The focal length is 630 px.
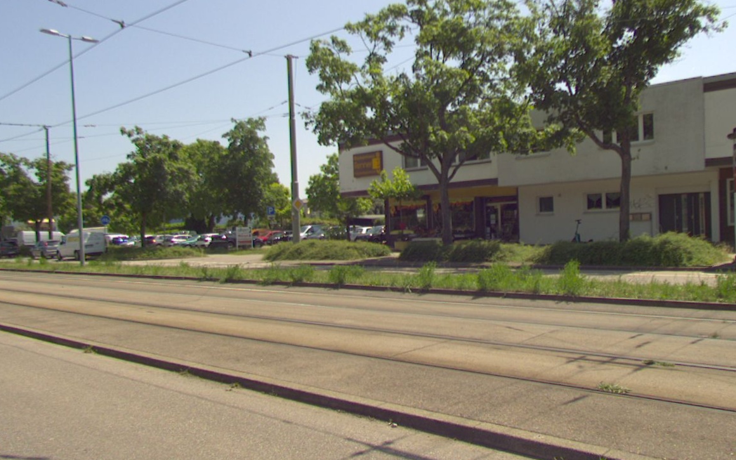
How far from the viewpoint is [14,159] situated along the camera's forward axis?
198ft

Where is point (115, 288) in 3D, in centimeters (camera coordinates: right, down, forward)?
(-770, 174, 1986)

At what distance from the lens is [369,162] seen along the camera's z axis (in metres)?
38.8

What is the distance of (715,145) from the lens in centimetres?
2519

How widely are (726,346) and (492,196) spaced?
2856cm

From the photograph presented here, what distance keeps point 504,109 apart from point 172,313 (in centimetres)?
1942

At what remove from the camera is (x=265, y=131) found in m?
48.3

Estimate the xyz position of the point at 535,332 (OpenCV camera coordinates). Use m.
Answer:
(2.25, 1.34, 8.38)

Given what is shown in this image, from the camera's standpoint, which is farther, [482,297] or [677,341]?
[482,297]

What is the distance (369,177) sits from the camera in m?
38.8

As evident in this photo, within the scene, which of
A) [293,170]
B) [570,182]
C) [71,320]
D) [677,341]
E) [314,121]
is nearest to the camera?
[677,341]

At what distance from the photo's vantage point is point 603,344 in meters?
7.42

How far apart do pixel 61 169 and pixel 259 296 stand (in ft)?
178

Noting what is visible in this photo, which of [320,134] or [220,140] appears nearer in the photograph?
[320,134]

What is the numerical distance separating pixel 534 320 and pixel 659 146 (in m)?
20.3

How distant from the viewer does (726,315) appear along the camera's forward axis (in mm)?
9057

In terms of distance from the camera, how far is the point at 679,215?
28404 millimetres

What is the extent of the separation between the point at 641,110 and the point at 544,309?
64.9ft

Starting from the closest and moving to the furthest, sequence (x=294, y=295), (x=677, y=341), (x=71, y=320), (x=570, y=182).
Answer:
(x=677, y=341) < (x=71, y=320) < (x=294, y=295) < (x=570, y=182)

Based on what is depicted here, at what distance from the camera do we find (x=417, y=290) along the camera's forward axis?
1378cm

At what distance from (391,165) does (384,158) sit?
79 cm

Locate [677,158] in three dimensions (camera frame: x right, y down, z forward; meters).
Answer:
(13.14, -2.93, 26.12)

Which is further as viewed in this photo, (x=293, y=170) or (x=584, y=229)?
(x=293, y=170)
